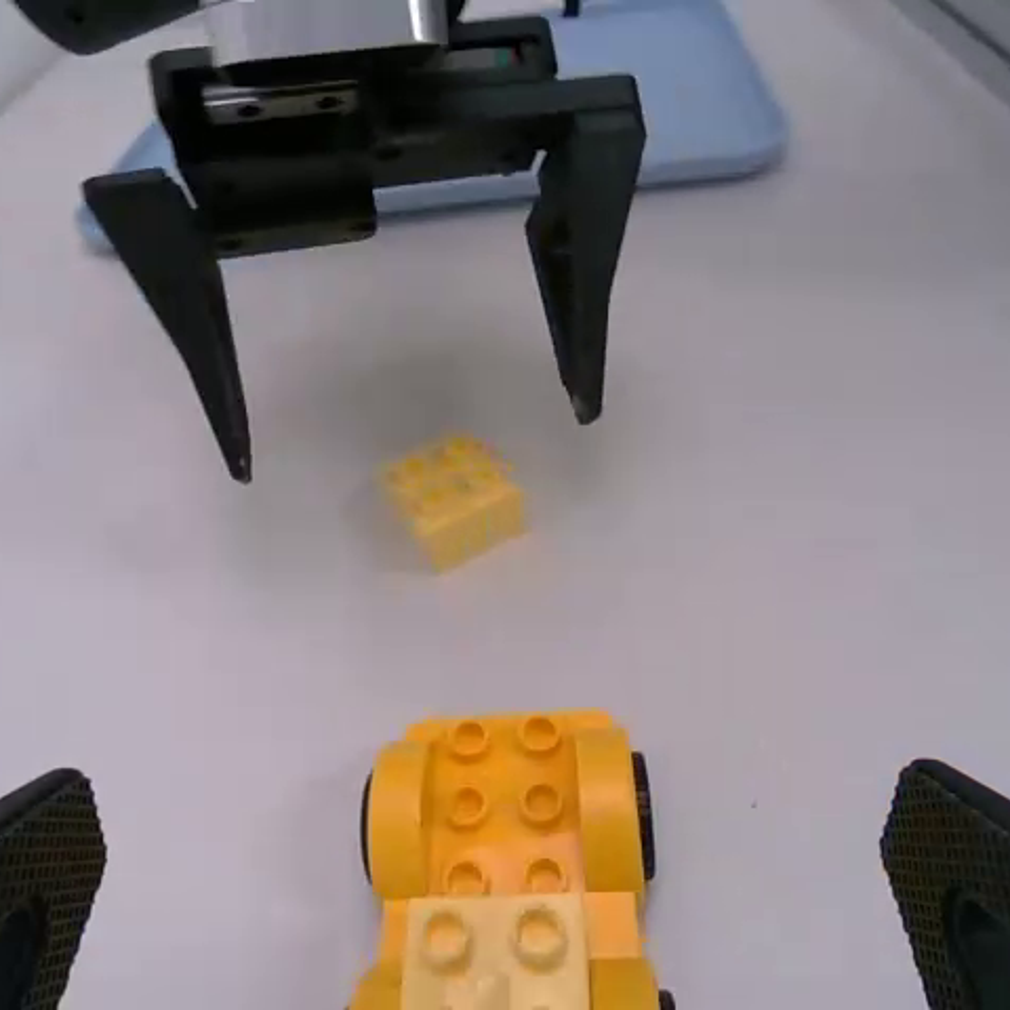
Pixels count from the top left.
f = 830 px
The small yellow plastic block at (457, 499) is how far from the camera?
~24.7 centimetres
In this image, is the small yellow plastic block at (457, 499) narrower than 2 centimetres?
Nope
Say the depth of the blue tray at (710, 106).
~44.4 centimetres
